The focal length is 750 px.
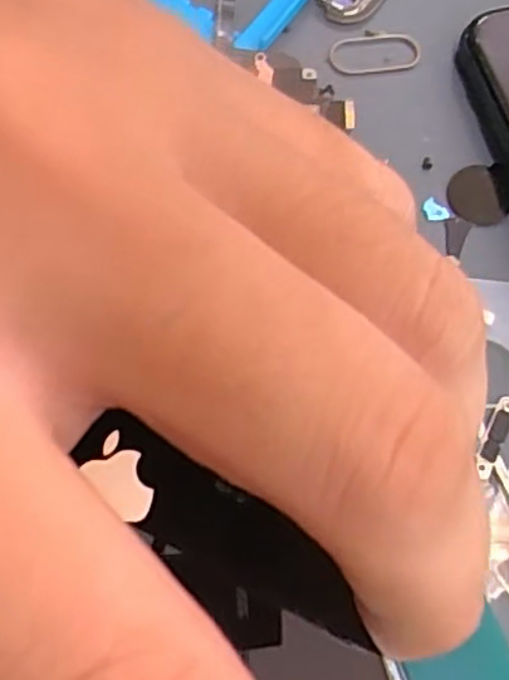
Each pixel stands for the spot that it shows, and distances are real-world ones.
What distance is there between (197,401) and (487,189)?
13.3cm

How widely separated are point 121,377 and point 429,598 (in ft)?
0.14

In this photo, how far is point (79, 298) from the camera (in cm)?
7.1

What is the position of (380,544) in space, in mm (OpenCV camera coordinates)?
(13, 20, 78)

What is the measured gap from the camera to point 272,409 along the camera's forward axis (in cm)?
7.2

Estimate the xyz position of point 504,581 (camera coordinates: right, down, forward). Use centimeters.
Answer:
(5.0, 4.7, 15.6)

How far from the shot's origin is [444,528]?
0.08m

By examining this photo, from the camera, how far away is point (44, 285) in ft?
0.23

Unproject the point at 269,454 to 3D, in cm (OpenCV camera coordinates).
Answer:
(0.1, 1.1, 7.4)

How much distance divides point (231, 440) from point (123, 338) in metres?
0.01

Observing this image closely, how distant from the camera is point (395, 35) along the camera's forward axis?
0.638ft

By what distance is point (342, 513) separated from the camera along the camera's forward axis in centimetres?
7.6

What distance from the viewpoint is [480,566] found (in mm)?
89

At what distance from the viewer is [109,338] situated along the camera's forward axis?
7.2 cm

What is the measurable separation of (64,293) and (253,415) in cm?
2.1

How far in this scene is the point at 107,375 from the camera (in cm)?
7.4
